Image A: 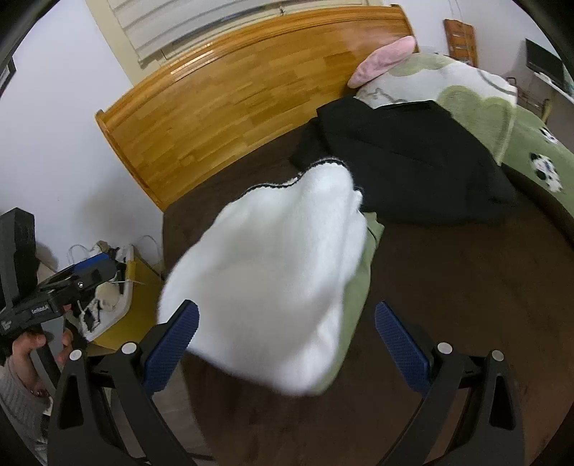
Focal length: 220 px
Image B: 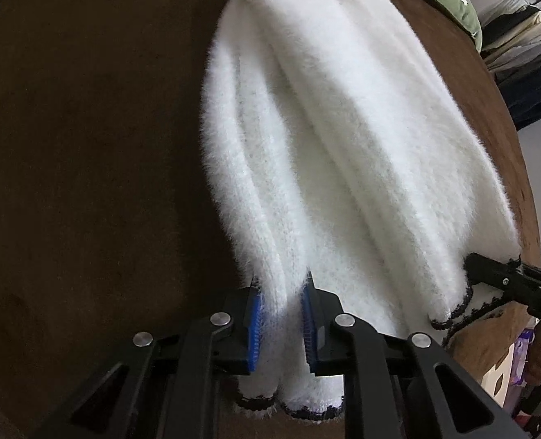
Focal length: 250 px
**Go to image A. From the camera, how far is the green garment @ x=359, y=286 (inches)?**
12.8 in

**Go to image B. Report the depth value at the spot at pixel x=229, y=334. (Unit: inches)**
2.8 in

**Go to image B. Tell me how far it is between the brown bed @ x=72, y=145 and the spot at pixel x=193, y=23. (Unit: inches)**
5.3 in

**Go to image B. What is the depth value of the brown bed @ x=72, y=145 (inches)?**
4.4 in

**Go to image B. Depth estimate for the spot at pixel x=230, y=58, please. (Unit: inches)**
4.4 in

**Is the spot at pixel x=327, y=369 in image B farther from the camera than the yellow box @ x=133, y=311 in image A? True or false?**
False

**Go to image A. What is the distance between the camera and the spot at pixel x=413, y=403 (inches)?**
8.5 in

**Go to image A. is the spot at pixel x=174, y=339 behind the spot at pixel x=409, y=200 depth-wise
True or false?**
False

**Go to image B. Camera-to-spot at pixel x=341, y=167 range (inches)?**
4.7 in

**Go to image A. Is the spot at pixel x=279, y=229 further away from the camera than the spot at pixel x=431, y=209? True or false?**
False

